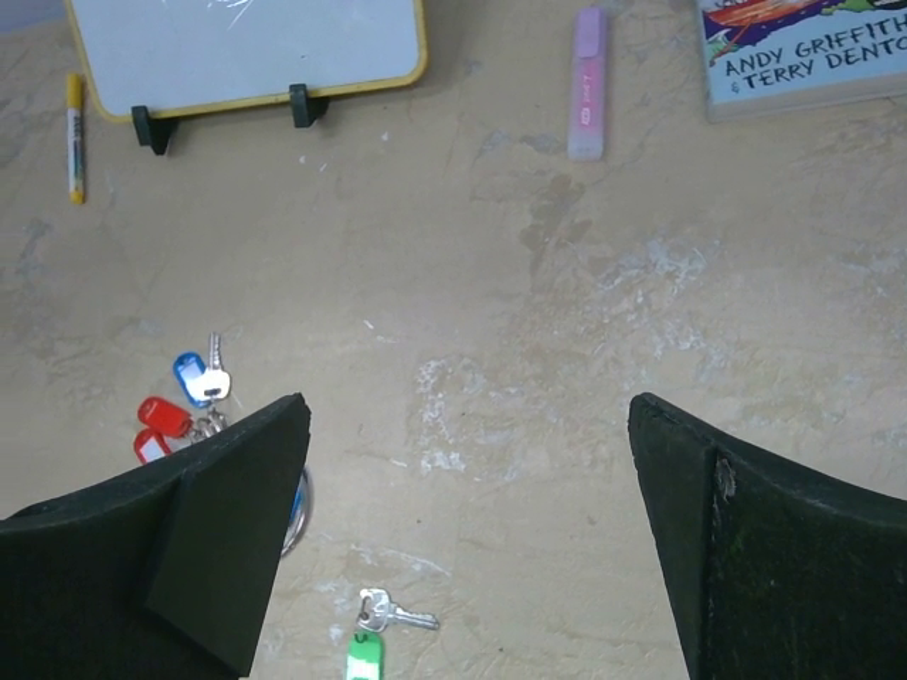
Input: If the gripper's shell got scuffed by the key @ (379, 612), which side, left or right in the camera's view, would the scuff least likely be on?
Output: Right.
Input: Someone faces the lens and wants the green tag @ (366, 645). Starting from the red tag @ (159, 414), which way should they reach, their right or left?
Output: Left.
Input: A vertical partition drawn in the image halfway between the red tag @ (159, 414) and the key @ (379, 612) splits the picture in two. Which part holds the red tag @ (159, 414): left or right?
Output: Left.
